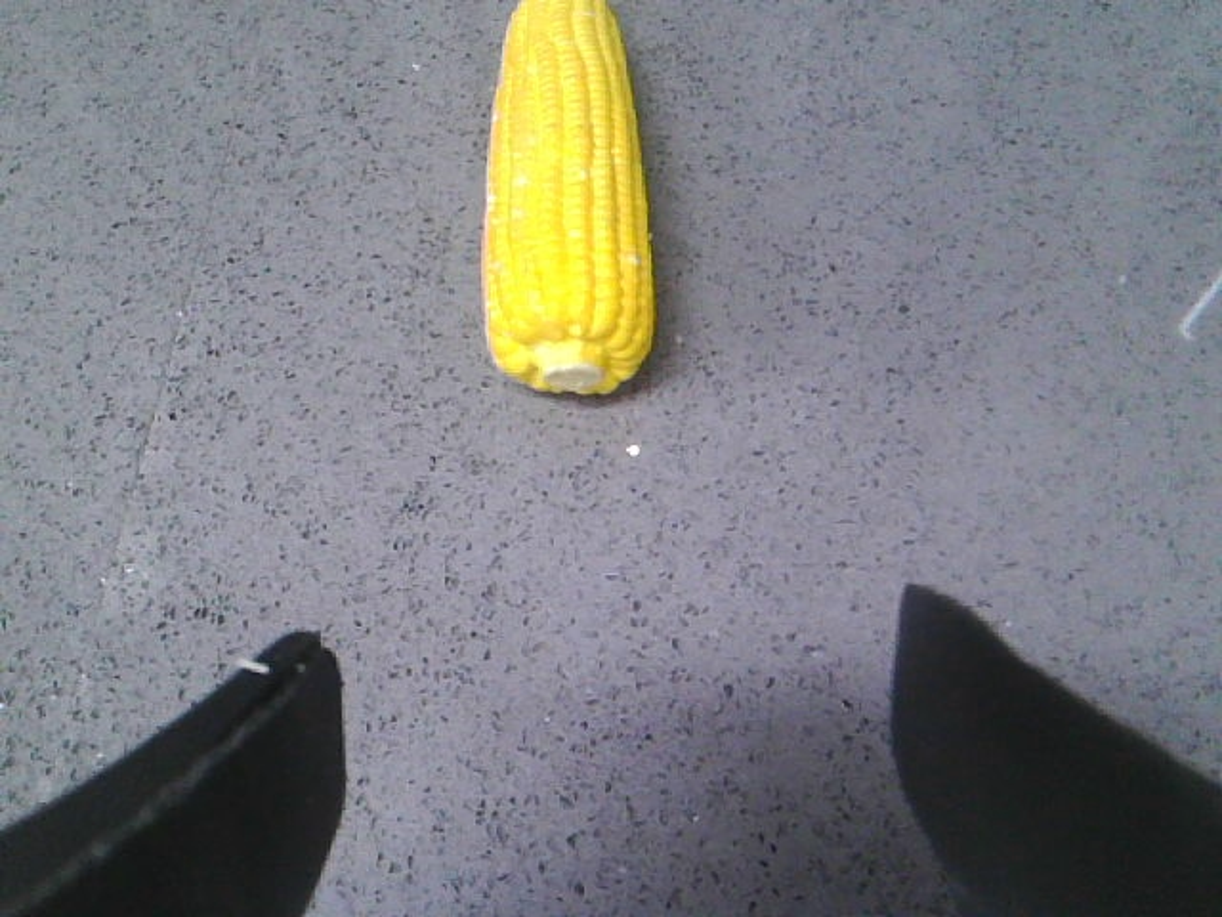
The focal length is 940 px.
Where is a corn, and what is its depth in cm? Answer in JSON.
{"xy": [566, 220], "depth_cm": 27.2}
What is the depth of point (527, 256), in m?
0.268
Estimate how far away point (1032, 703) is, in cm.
8.9
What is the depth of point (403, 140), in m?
0.347
